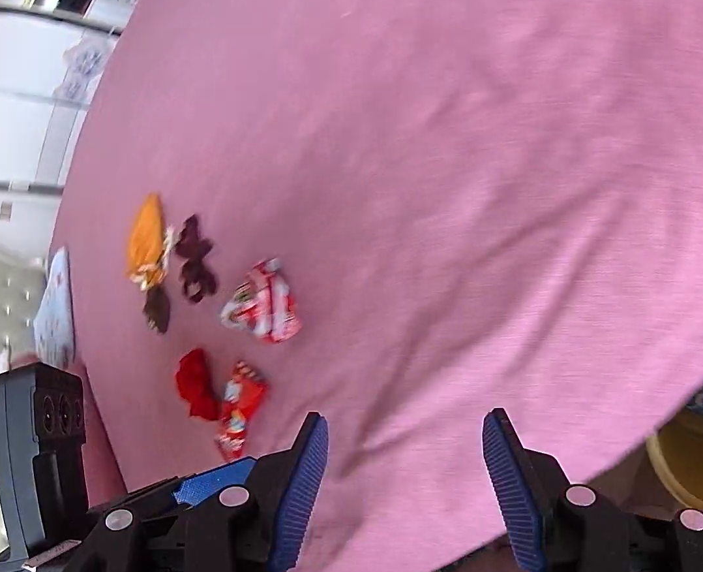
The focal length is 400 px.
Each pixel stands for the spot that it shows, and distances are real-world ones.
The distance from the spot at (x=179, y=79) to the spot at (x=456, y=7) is 53cm.
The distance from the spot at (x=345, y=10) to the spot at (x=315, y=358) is 32cm.
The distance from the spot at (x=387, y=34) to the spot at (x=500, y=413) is 30cm.
